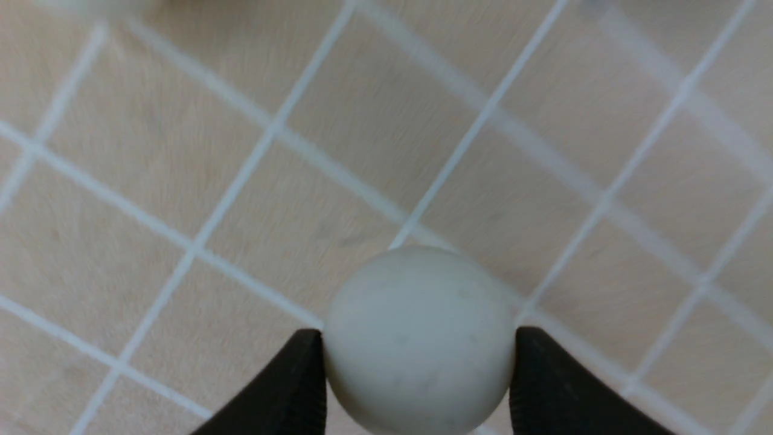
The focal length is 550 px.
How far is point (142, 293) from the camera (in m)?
0.15
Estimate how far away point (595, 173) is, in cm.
16.2
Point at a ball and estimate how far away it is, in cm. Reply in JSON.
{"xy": [420, 333], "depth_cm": 10.5}
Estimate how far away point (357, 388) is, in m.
0.11
